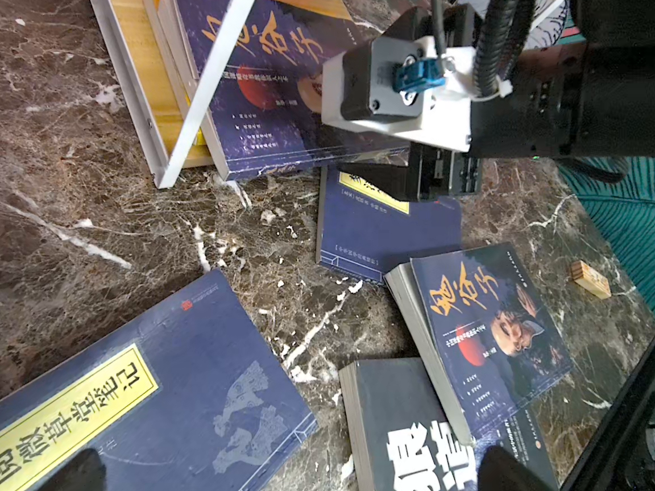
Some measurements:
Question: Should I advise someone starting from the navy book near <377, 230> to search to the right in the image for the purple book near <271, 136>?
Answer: no

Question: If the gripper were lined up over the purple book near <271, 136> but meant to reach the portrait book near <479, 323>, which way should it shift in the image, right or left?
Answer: right

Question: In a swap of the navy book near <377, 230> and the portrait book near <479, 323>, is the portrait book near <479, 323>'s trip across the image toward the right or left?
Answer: left

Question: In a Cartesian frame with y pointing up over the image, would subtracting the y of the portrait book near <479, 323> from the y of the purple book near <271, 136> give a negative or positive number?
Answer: positive

